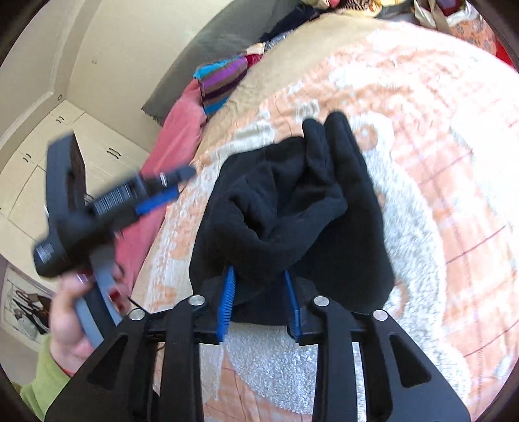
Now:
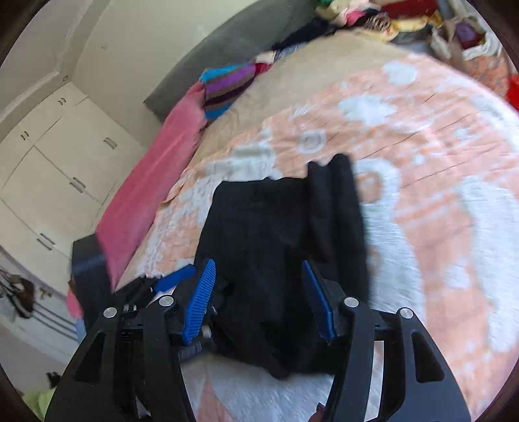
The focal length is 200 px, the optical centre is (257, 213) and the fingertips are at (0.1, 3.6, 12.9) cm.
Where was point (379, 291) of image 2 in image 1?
[390, 226]
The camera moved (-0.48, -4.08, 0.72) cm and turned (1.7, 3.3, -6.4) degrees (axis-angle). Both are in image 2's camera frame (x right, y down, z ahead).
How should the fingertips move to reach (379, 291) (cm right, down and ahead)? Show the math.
Same point in image 1: (390, 226)
Lens distortion: too large to triangulate
Estimated depth: about 14.1 cm
Right of the camera: about 10.7 cm
Down from the camera: about 6.9 cm
Offset = (right, down, depth) - fingertips = (10.7, 6.9, 14.1) - (0.1, 3.6, 12.9) = (10.6, 3.3, 1.2) cm
If I closed now, would that point be between the fingertips? no
